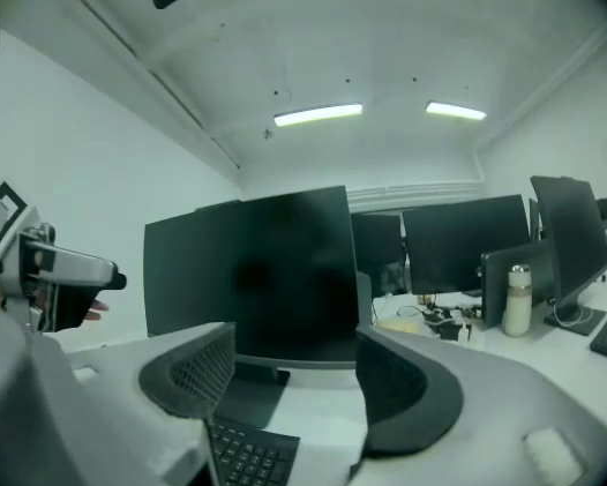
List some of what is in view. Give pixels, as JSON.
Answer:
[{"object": "keyboard", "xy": [249, 463]}]

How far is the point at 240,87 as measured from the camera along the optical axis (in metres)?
1.88

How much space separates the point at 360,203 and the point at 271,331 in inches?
129.87

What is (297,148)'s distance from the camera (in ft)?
10.97

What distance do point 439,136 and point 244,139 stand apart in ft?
13.21

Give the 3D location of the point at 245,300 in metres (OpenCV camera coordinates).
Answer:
(-0.107, 0.108, 0.305)

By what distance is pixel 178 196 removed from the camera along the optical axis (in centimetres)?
165.2

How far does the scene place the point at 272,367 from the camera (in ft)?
1.17

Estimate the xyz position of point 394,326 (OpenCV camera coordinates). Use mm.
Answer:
(311, 283, 533)

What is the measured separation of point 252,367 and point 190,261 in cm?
29.4

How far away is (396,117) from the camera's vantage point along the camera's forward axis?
2545 mm

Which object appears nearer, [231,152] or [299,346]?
[299,346]

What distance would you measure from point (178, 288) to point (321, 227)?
0.34 m

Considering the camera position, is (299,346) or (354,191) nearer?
(299,346)

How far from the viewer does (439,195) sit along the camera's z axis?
3.00 m

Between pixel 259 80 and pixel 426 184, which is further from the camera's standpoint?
pixel 426 184

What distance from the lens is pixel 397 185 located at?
111.30 inches

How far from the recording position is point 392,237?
79.0cm
